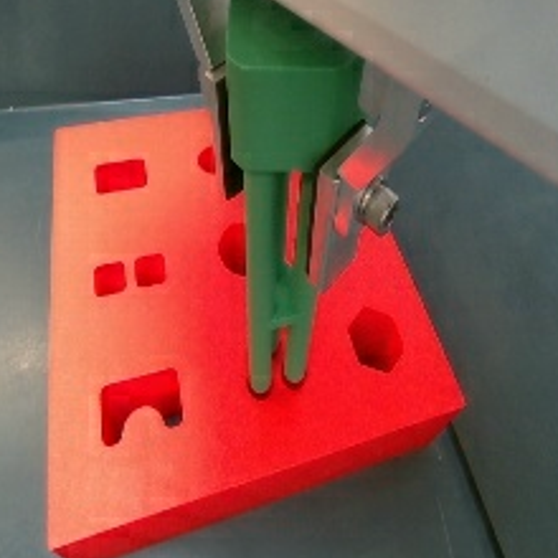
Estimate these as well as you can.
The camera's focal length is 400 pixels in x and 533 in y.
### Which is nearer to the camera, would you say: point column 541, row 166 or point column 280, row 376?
point column 541, row 166

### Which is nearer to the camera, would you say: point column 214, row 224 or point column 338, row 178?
point column 338, row 178

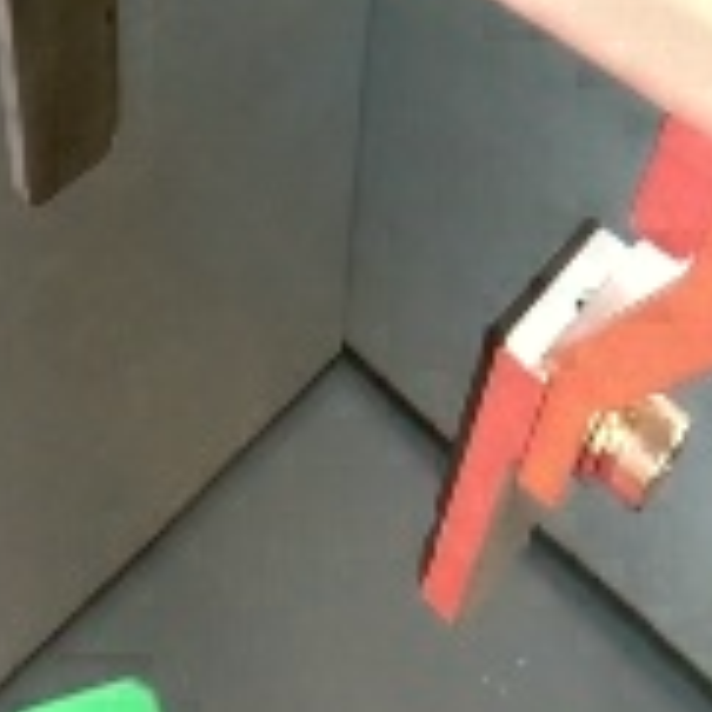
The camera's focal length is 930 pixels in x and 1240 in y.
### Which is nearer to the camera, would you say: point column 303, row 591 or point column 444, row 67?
point column 303, row 591

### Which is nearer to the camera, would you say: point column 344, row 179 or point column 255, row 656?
point column 255, row 656

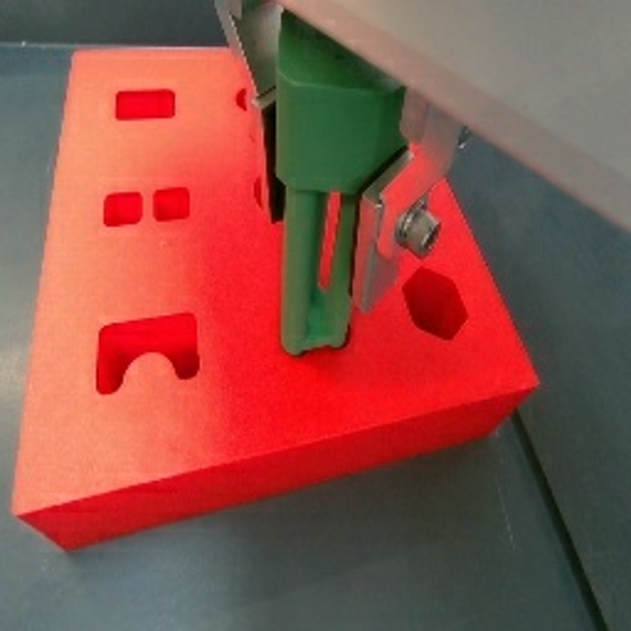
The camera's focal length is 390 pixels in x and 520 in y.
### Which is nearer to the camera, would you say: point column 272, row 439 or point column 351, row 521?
point column 272, row 439

